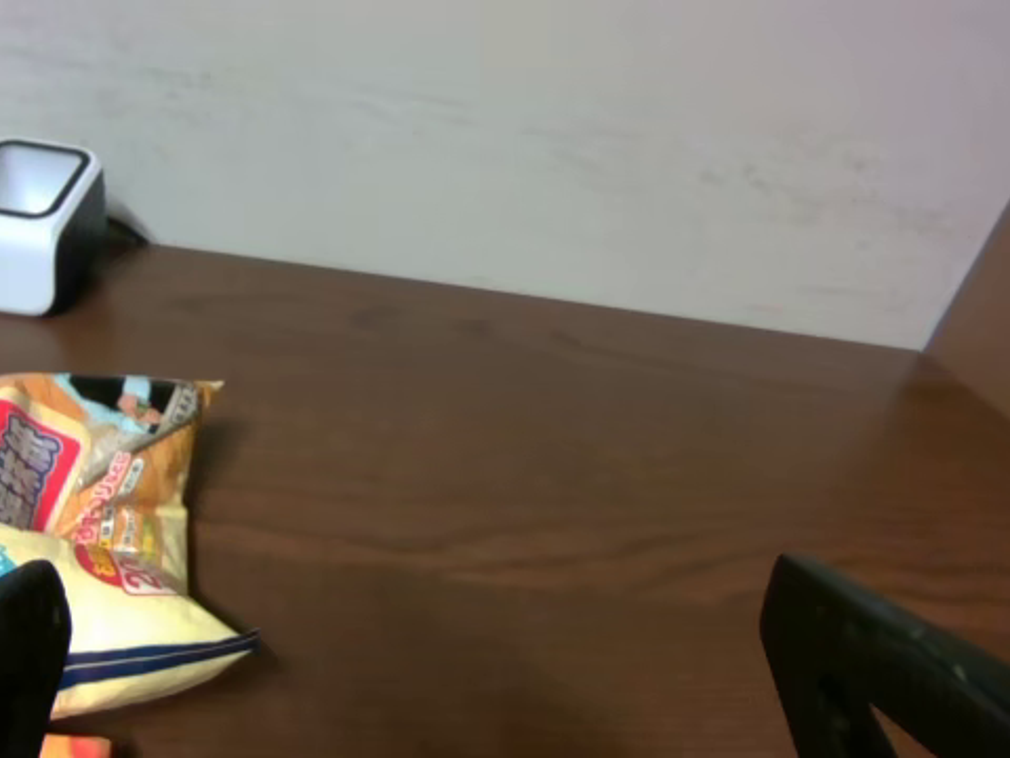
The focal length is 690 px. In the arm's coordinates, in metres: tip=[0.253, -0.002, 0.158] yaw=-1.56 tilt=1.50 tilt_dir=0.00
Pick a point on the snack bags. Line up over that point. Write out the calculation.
Snack bags: at (76, 474)
Spot straight below the gripper: below the image
Offset right in the image ~ -0.125 m
Offset up in the image ~ 0.162 m
Image right, in the arm's axes = (cos(yaw), sin(yaw)) = (cos(-1.56), sin(-1.56)) = (0.011, -1.000)
Image up, in the arm's axes = (-sin(yaw), cos(yaw)) = (1.000, 0.011)
Move = offset right * image right + offset up * image up = -0.125 * (0.011, -1.000) + 0.162 * (1.000, 0.011) = (0.161, 0.127) m
New position = tip + move = (0.253, -0.002) + (0.161, 0.127) = (0.414, 0.125) m
Distance to move = sqrt(0.161**2 + 0.127**2) = 0.205 m
Lined up before the move (within 0.02 m)? 0.205 >= 0.02, so no
